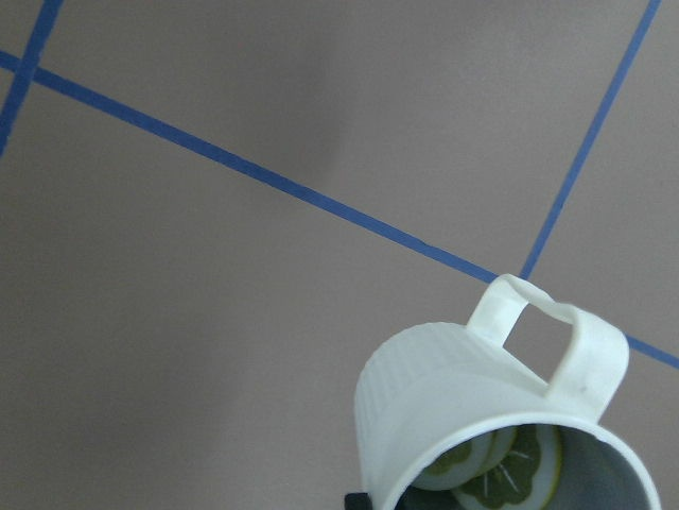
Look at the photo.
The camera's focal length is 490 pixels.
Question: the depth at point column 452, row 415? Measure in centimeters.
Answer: 14.9 cm.

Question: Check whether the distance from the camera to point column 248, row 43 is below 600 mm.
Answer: Yes.

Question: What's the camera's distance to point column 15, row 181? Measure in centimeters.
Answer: 32.3 cm.

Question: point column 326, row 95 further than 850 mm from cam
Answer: No.

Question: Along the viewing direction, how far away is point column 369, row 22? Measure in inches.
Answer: 13.9 in.

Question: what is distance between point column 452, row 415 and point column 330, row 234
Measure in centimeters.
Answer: 24.2 cm.

